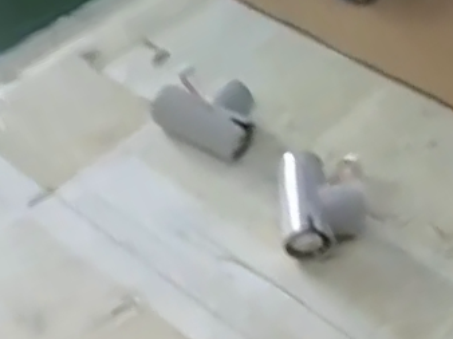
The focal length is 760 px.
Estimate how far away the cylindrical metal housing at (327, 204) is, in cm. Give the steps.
Opposite edges: (309, 151), (309, 257)
Actual span ≈ 7.4 cm
Span in pixels = 257 − 151 = 106 px
Distance = focal length × actual span ÷ span in pixels = 760 × 7.4 ÷ 106 = 53.1 cm
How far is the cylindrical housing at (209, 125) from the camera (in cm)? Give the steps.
Opposite edges: (150, 111), (252, 111)
Actual span ≈ 7.8 cm
Span in pixels = 252 − 150 = 102 px
Distance = focal length × actual span ÷ span in pixels = 760 × 7.8 ÷ 102 = 58.1 cm
